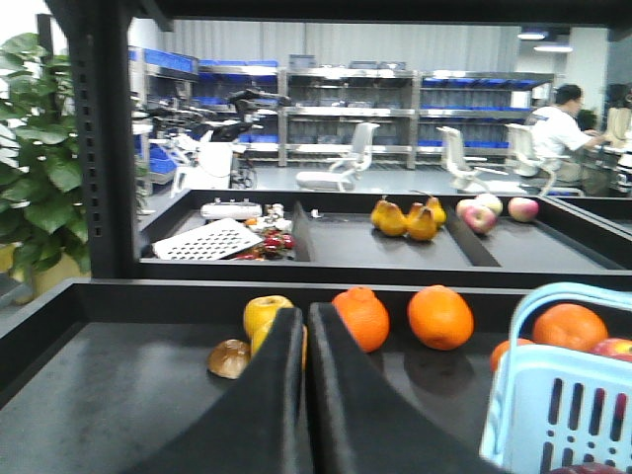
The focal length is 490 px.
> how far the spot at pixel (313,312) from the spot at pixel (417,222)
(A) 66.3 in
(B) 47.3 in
(B) 47.3 in
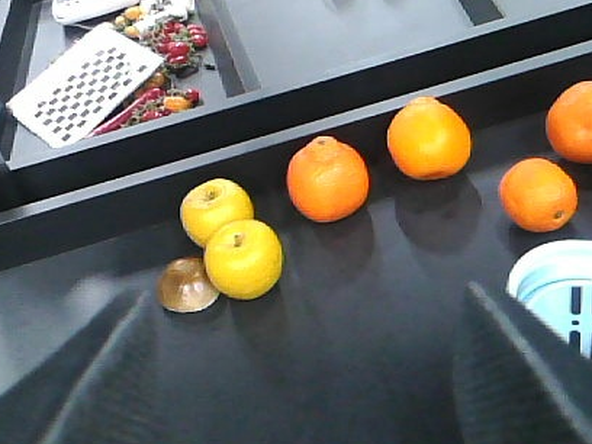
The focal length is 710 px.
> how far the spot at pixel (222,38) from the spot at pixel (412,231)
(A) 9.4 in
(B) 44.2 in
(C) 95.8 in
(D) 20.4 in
(D) 20.4 in
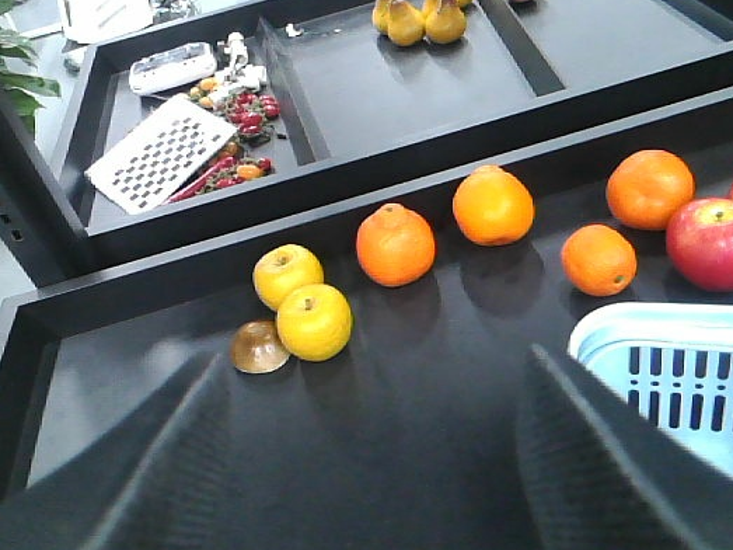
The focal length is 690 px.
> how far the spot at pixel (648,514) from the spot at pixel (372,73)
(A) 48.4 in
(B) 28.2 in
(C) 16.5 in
(A) 48.4 in
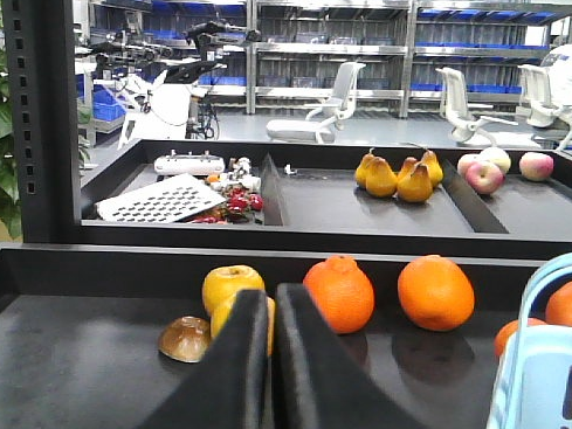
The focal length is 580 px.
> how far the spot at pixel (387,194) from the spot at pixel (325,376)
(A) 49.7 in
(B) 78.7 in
(A) 49.7 in
